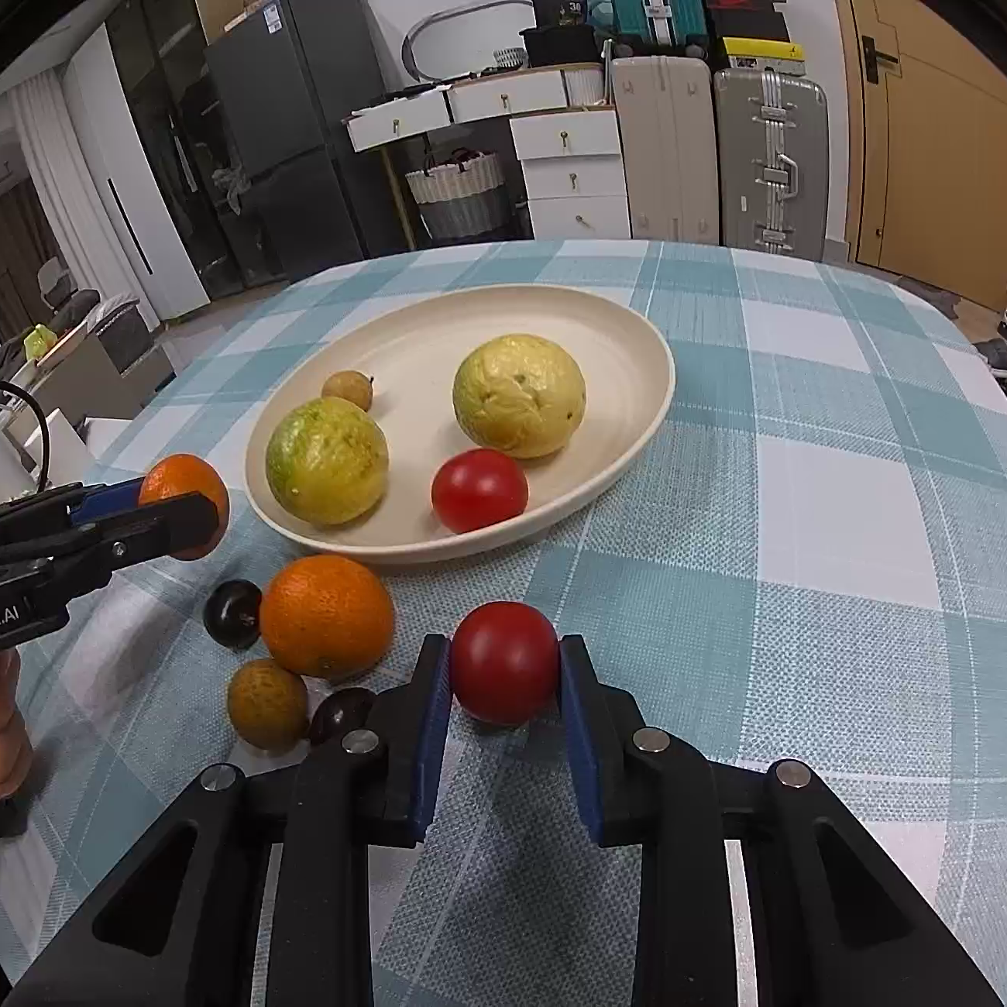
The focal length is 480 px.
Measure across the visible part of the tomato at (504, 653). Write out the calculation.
Physical size ≈ 3.2 cm
Opposite edges: (504, 601), (504, 726)
Apparent size = 726 - 601 = 125 px
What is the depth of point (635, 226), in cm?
128.1
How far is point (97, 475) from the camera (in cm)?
30.1
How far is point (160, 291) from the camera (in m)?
2.220
